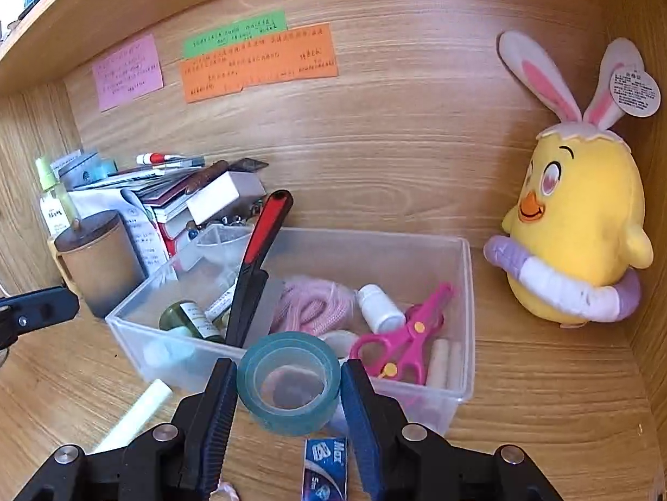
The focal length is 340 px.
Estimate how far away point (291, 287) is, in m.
0.31
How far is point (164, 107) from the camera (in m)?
0.41
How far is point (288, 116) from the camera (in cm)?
36.4
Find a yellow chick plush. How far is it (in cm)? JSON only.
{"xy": [562, 237], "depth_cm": 18.5}
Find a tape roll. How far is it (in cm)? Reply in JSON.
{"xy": [287, 374], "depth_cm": 12.8}
